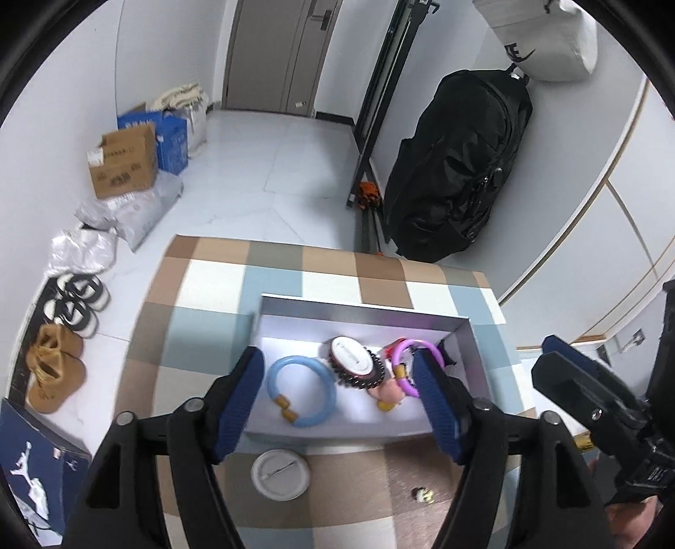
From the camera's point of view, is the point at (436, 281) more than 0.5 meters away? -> nope
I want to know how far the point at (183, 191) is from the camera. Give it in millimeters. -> 969 millimeters
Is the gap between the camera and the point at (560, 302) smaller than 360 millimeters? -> nope
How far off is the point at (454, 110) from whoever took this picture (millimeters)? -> 362 millimeters
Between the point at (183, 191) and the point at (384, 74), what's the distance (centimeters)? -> 157.5 centimeters
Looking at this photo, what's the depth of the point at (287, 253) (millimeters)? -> 298 millimeters
